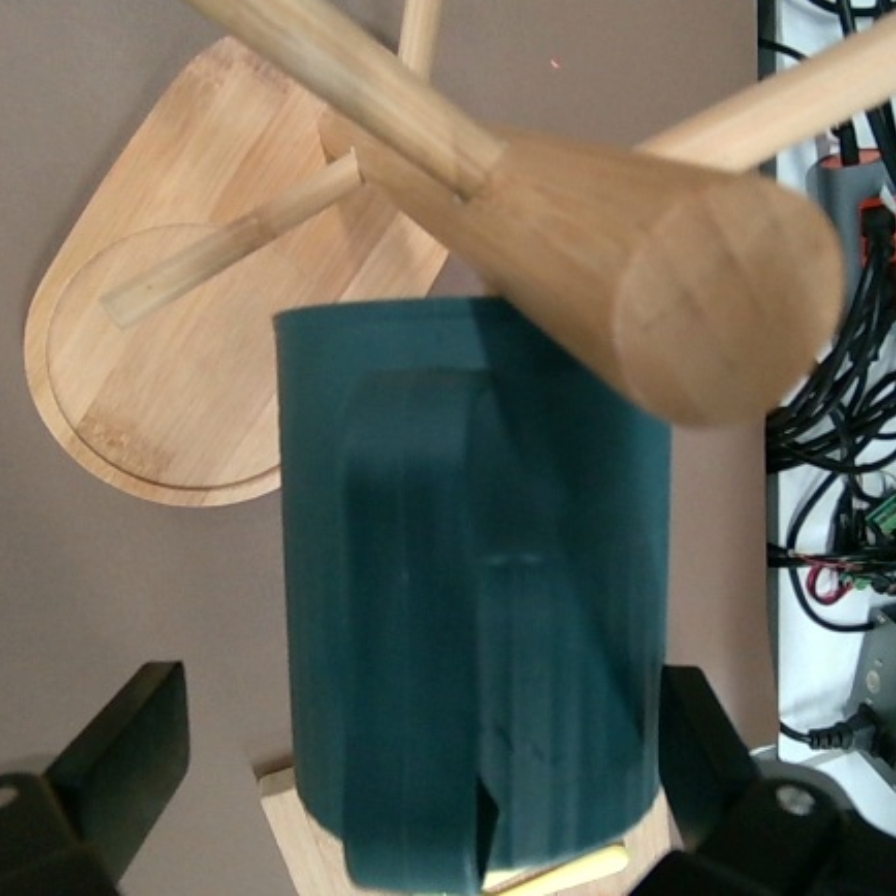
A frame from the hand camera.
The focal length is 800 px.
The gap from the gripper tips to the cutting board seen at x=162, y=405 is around 23.1 cm.
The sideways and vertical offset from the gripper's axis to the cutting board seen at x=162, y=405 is 12.5 cm to the left and 4.8 cm up.
